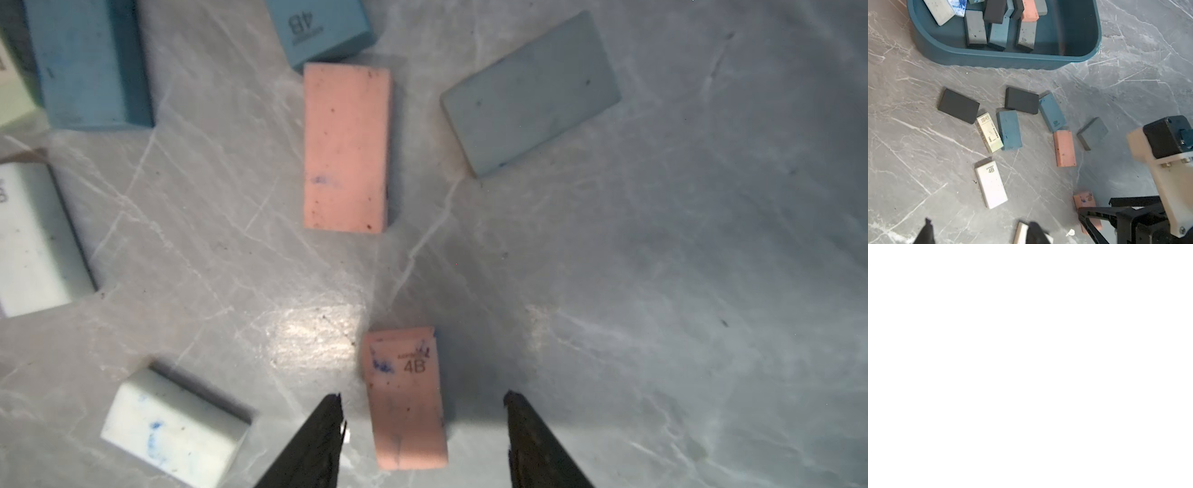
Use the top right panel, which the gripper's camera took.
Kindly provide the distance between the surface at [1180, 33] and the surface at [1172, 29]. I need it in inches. 0.8 inches
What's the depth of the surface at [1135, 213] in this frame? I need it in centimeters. 26.9 centimeters
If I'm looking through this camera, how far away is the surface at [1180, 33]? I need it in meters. 0.555 meters
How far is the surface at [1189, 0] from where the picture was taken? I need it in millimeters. 600 millimeters
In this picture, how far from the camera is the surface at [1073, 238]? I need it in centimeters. 34.5 centimeters
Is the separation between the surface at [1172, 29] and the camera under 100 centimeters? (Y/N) Y
